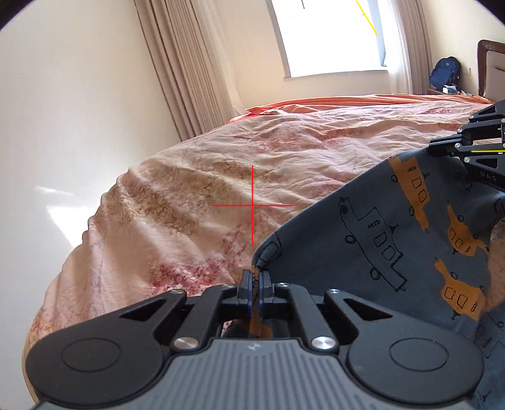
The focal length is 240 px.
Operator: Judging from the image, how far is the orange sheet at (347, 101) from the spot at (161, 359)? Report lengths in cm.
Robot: 135.5
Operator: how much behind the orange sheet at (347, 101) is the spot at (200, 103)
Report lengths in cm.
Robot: 117.7
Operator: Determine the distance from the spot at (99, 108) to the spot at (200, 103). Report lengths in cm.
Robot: 124.9
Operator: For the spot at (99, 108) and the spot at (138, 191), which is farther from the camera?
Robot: spot at (99, 108)
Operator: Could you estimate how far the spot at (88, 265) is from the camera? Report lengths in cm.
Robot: 26.9
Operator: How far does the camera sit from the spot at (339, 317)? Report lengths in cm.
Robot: 7.4
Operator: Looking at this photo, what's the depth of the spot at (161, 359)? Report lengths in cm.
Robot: 5.1
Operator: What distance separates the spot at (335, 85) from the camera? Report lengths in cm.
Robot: 222.7
